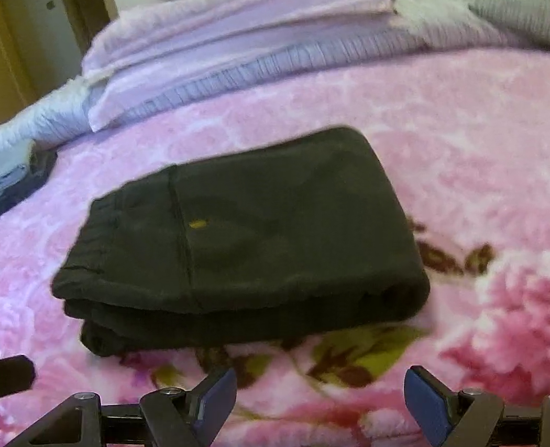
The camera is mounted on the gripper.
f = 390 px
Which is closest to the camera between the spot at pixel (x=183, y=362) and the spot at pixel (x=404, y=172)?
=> The spot at pixel (x=183, y=362) is nearer the lens.
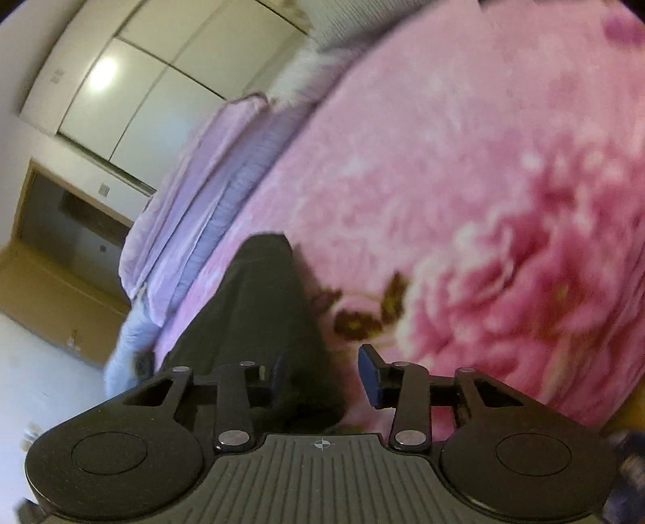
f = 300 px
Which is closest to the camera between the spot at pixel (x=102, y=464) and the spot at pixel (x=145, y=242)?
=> The spot at pixel (x=102, y=464) is nearer the lens.
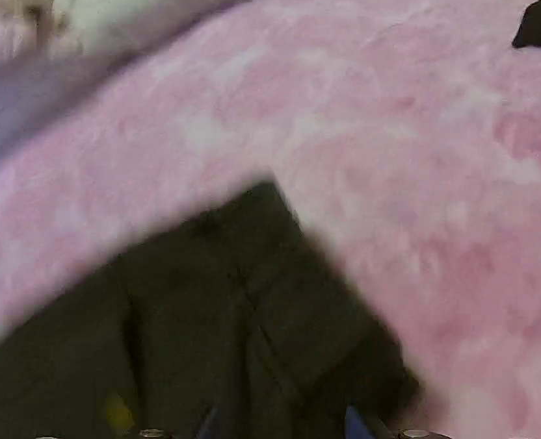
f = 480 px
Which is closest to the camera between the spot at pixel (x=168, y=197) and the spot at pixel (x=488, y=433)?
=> The spot at pixel (x=488, y=433) is nearer the lens.
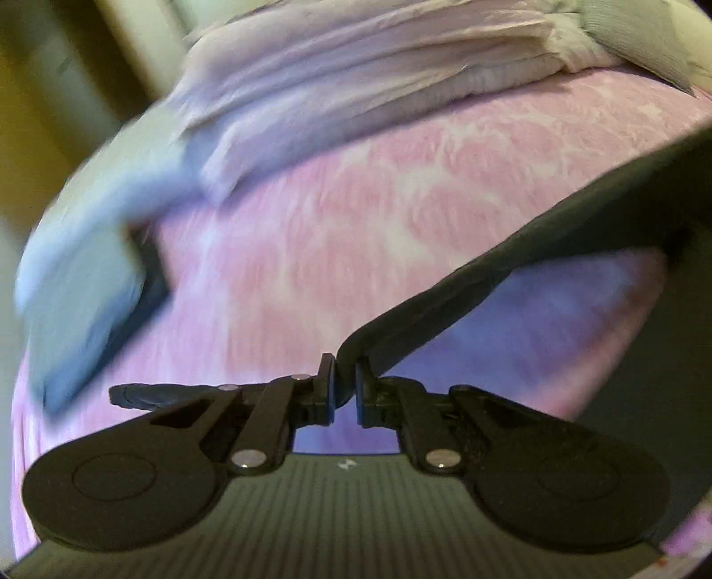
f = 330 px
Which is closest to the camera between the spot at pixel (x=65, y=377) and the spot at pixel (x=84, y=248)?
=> The spot at pixel (x=65, y=377) is nearer the lens.
